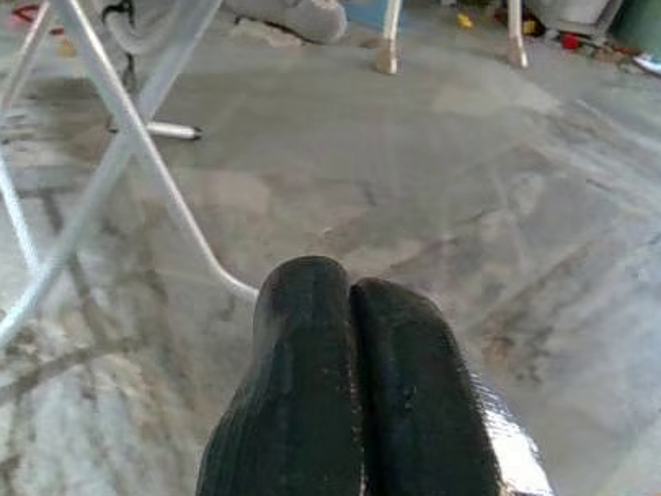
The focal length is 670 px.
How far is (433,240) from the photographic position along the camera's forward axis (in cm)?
127.8

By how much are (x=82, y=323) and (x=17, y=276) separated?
0.132 meters

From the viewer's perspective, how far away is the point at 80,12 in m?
0.584

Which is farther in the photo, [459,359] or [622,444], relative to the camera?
[622,444]

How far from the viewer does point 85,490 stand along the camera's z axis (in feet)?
2.511

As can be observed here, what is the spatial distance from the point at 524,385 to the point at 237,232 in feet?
1.762

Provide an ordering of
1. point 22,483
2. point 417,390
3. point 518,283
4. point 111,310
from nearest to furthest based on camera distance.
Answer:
point 417,390, point 22,483, point 111,310, point 518,283

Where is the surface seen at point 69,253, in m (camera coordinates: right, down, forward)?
(-0.310, 0.007, 0.775)

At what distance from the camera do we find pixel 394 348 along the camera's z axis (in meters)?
0.073

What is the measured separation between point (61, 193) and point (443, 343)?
1148 millimetres

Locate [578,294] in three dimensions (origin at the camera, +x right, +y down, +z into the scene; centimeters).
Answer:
(47.2, 9.0, 127.5)

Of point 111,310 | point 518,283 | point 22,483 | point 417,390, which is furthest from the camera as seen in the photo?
point 518,283

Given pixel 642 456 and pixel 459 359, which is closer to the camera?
pixel 459 359

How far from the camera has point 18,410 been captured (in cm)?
81.5

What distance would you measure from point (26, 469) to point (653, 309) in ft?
3.729

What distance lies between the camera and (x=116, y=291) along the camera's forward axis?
99.1cm

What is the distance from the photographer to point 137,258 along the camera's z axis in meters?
1.050

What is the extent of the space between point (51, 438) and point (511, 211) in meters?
1.013

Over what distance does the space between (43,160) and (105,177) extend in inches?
20.08

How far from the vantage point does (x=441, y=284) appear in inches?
46.85

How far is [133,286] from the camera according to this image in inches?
39.67

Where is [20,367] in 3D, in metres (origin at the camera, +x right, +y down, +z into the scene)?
(-0.409, 0.159, 0.857)
